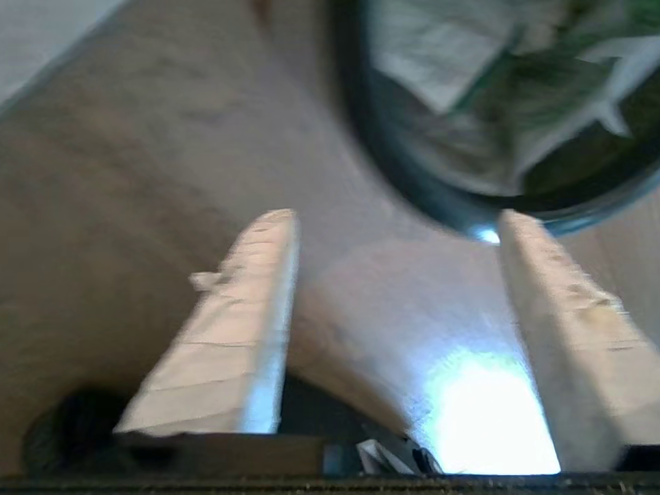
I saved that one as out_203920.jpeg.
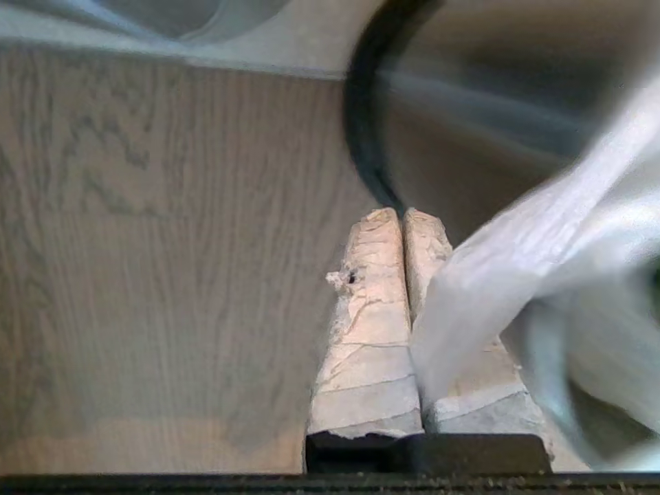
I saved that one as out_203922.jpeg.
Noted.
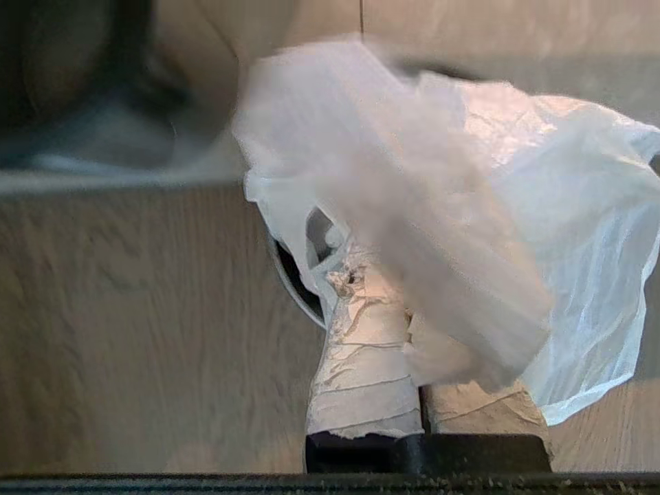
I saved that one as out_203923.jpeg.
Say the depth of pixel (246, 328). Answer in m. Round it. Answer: around 0.61 m
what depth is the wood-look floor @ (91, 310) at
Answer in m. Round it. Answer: around 0.58 m
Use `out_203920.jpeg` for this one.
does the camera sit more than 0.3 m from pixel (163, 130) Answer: yes
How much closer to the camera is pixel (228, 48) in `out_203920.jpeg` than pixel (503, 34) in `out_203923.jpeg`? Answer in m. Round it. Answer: 0.13 m
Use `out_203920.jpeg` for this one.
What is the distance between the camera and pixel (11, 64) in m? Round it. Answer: around 0.43 m
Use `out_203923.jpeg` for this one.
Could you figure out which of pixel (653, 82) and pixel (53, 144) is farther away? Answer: pixel (653, 82)
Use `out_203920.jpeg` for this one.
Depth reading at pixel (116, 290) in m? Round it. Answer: around 0.56 m
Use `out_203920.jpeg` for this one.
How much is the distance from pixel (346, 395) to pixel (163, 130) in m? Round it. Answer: around 0.49 m
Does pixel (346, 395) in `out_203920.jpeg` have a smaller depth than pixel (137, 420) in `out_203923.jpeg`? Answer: no
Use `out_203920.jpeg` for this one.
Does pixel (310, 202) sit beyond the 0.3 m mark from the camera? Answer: yes
